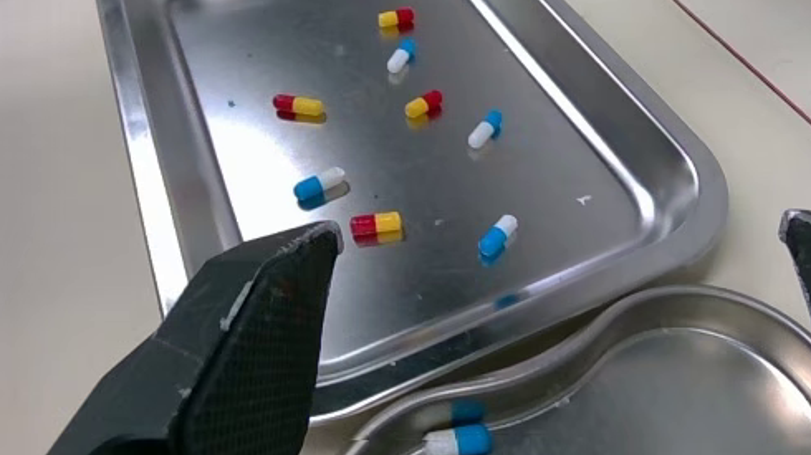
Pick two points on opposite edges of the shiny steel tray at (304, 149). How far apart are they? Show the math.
Real size ≈ 20.9 cm
Endpoints: (145, 220), (585, 25)
Apparent size = √((585 − 145)² + (220 − 25)²) = 481 px
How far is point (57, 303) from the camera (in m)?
0.223
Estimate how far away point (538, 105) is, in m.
0.308
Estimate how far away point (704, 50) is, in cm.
33.9
